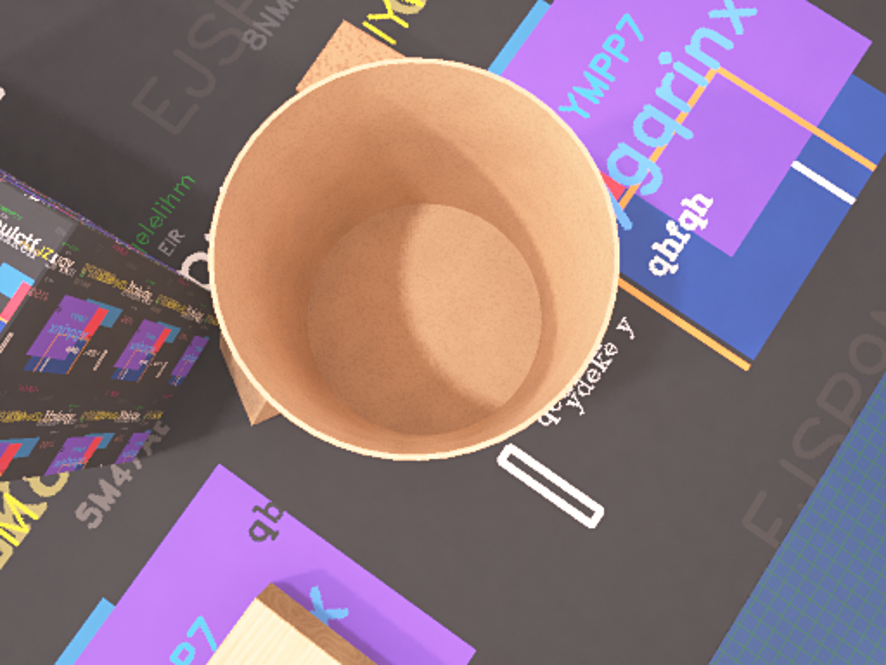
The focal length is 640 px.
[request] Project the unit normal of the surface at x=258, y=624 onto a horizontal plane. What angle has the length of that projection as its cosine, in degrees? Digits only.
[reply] 90
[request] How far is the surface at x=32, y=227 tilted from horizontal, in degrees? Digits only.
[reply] 0
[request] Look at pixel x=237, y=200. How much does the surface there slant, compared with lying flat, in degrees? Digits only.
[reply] 90
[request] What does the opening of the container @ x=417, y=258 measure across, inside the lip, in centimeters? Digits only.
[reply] 12
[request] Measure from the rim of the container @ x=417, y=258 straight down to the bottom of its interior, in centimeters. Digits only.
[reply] 13
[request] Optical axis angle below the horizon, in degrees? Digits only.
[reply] 83
